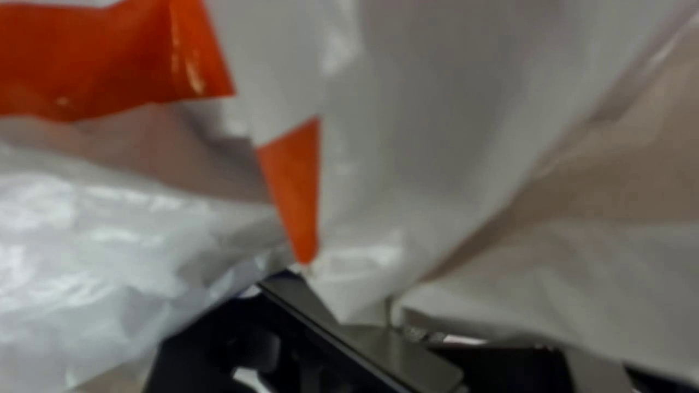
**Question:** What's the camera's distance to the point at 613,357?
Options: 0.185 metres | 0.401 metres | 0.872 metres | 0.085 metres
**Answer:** 0.085 metres

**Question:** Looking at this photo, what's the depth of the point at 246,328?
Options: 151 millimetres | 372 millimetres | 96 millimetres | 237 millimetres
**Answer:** 96 millimetres

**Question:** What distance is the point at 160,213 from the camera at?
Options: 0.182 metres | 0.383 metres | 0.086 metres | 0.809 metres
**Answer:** 0.086 metres

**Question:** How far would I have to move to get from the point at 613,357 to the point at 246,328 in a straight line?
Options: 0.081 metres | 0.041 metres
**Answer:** 0.081 metres

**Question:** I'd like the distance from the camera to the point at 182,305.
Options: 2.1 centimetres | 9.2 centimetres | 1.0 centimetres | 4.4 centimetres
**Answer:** 9.2 centimetres

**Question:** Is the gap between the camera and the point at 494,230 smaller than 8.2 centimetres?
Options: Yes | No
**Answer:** No

